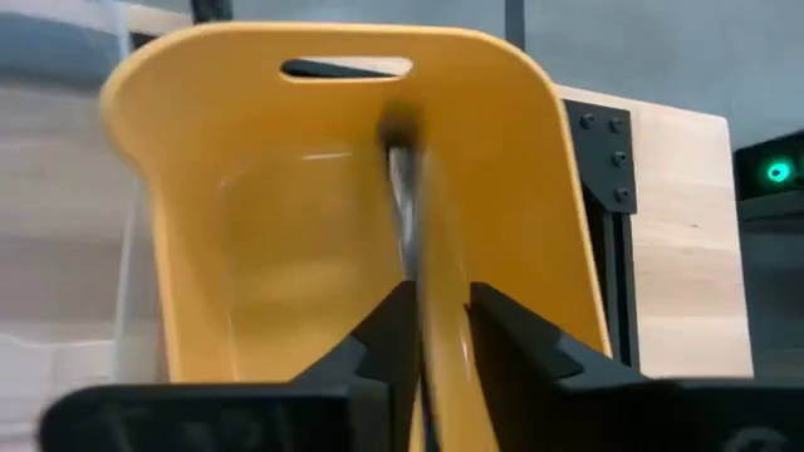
From the hand's current position, the orange bin near [314, 188] is to the left.
From the hand's current position, the dark slim utensil near [408, 200] is to the left.
Relative to the camera, the dark slim utensil near [408, 200] sits at a depth of 0.201m.
The approach-axis offset between the TCP and the orange bin near [314, 188] is 0.091m.
